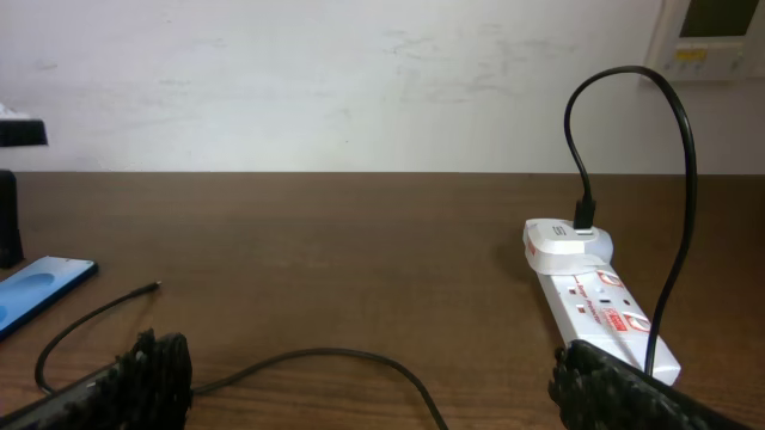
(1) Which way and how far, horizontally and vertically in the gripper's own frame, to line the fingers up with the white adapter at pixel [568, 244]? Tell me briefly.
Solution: Go 17 cm right and 9 cm down.
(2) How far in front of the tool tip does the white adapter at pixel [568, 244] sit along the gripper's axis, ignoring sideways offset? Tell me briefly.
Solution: Around 23 cm to go.
